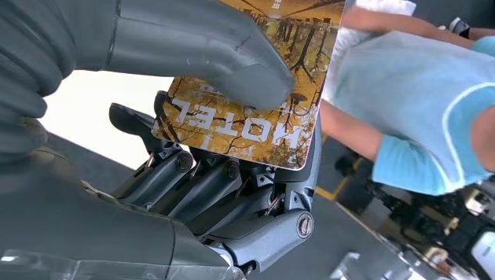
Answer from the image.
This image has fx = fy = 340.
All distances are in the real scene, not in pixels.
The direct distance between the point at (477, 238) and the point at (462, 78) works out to 1370 millimeters.
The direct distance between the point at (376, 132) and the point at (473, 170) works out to 220 millimeters.
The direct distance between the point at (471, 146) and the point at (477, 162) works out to 39 millimeters.
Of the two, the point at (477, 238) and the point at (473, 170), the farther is the point at (477, 238).
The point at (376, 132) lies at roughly 760 millimeters from the camera.
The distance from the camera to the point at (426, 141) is 714 millimeters.
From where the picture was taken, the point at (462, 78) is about 710 millimeters away.
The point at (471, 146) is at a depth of 678 millimeters.
